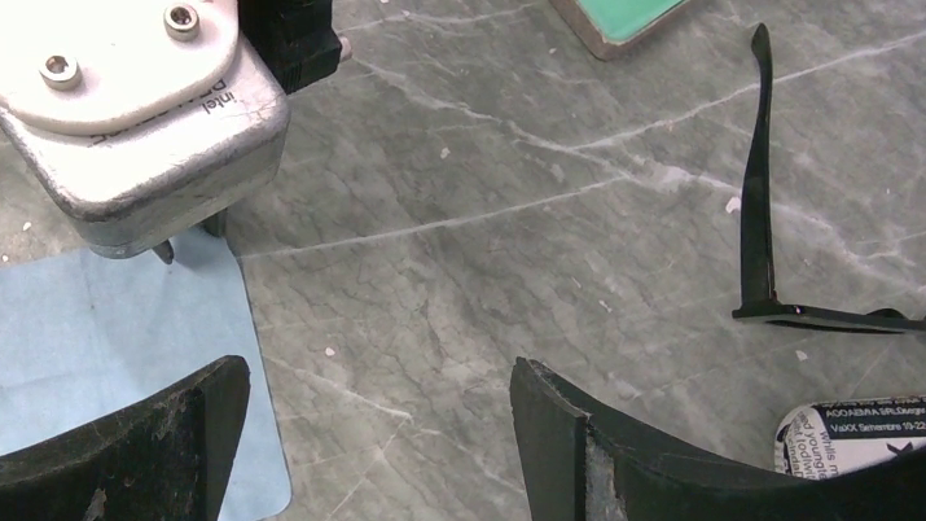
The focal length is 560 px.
* **the square light-blue cloth seen at <82, 328> L-R distance from jaws:** 14 centimetres left.
* **approach-axis distance from fingertips to the square light-blue cloth seen at <82, 328>:** 7 centimetres.
